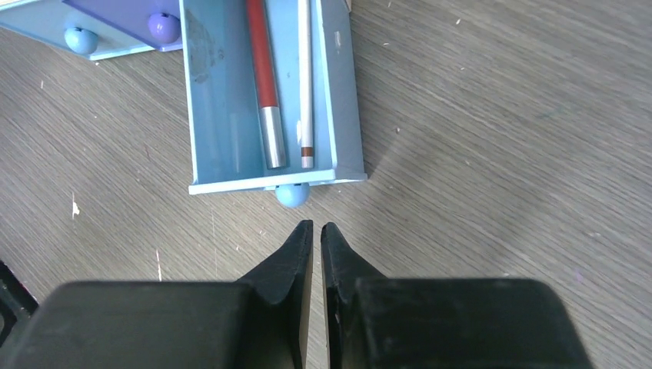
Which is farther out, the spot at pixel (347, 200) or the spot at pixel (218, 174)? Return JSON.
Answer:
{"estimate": "spot at pixel (347, 200)"}
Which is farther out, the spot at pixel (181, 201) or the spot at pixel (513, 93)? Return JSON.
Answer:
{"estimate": "spot at pixel (181, 201)"}
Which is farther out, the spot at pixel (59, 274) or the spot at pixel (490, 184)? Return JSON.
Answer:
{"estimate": "spot at pixel (59, 274)"}
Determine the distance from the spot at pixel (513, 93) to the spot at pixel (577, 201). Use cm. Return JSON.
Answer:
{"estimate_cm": 6.7}
